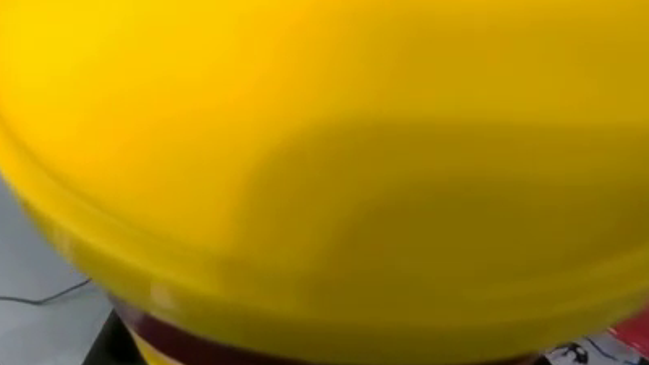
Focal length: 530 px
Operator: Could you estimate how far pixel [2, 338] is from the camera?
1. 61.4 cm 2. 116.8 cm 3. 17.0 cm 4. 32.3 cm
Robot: 2. 116.8 cm
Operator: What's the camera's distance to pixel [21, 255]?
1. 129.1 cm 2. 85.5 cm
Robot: 1. 129.1 cm
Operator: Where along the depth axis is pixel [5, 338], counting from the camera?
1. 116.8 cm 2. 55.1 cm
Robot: 1. 116.8 cm
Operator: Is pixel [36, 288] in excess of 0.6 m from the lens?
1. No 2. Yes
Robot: 2. Yes
